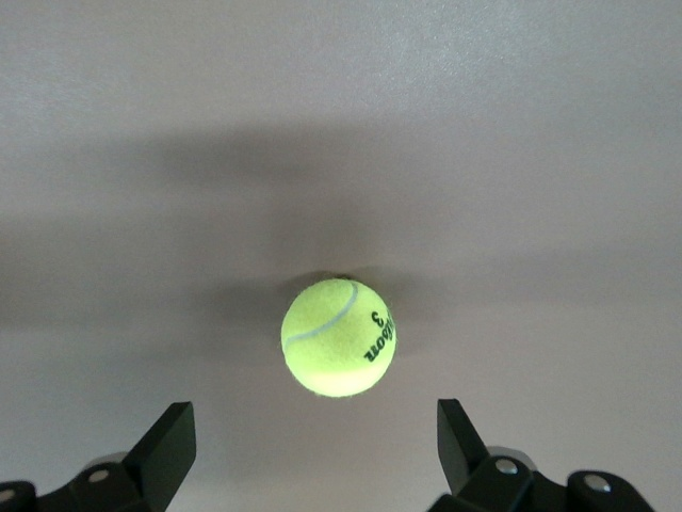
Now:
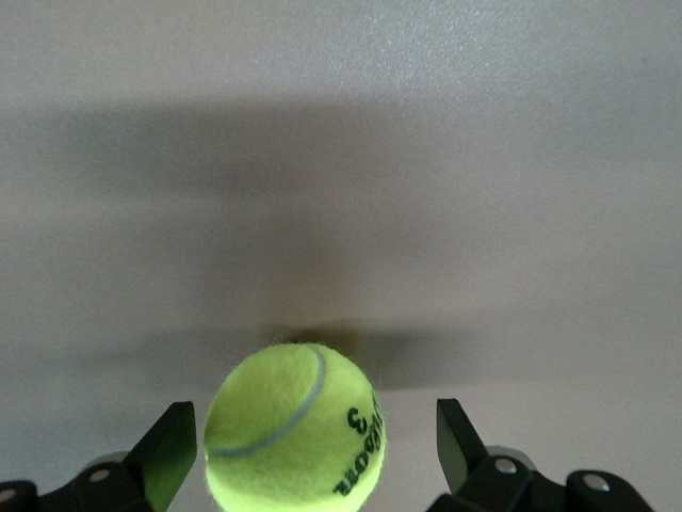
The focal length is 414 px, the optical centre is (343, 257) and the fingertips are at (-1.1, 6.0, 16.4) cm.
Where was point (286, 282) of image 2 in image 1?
[328, 241]
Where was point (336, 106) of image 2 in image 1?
[365, 125]
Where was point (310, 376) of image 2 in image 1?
[348, 293]
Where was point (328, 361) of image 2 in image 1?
[358, 286]
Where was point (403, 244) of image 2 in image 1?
[414, 214]
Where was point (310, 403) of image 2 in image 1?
[349, 307]
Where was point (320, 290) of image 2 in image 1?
[352, 246]
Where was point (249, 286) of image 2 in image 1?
[304, 244]
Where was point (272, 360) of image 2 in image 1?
[324, 285]
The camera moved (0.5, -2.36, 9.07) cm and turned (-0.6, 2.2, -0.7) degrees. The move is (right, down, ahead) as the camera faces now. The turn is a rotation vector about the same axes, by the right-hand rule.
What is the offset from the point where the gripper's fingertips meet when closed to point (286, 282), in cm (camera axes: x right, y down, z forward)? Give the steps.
Match in image 1: (328, 241)
Lens distortion: small
With the camera's turn undone = (328, 241) rotated by (0.6, -2.2, 0.7) degrees = (312, 236)
Disparity in y = 236 − 282 = -46 px
Pixels from centre = 236 − 257 = -21 px
Depth = (focal length × move down − pixels from centre × move ahead) / disparity = (414 × (-2.36) − (-21) × 9.07) / (-46) = (-977.04 − (-190.47)) / (-46) = -786.57 / (-46) = 17.1 cm
Right of the camera = (x − centre x) × depth / focal length = (286 − 343) × 17.1 / 414 = -2.4 cm
Down from the camera = (y − centre y) × depth / focal length = (282 − 257) × 17.1 / 414 = 1.0 cm
From the fingertips = (right, down, depth) − fingertips = (-2.4, 1.0, 17.1) − (-1.1, 6.0, 16.4) = (-1.3, -5.0, 0.7) cm
Between the fingers? no
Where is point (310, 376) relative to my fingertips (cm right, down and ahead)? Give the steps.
Match in image 1: (348, 293)
Lens distortion: small
With the camera's turn undone = (348, 293) rotated by (0.6, -2.2, 0.7) degrees = (332, 289)
Disparity in y = 289 − 376 = -87 px
Pixels from centre = 289 − 257 = 32 px
Depth = (focal length × move down − pixels from centre × move ahead) / disparity = (414 × (-2.36) − 32 × 9.07) / (-87) = (-977.04 − 290.24) / (-87) = -1267.28 / (-87) = 14.6 cm
Right of the camera = (x − centre x) × depth / focal length = (310 − 343) × 14.6 / 414 = -1.2 cm
Down from the camera = (y − centre y) × depth / focal length = (376 − 257) × 14.6 / 414 = 4.2 cm
From the fingertips = (right, down, depth) − fingertips = (-1.2, 4.2, 14.6) − (-1.1, 6.0, 16.4) = (-0.1, -1.8, -1.8) cm
Between the fingers? no
